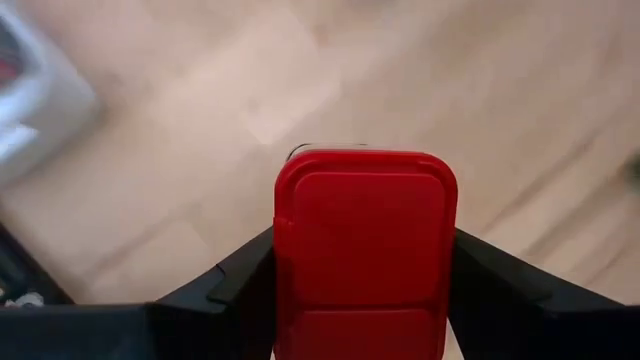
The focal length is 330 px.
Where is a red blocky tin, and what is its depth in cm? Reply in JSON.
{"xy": [365, 218], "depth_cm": 8.5}
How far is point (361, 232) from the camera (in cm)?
8.5
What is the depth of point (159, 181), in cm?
28.2
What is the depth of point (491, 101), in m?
0.318
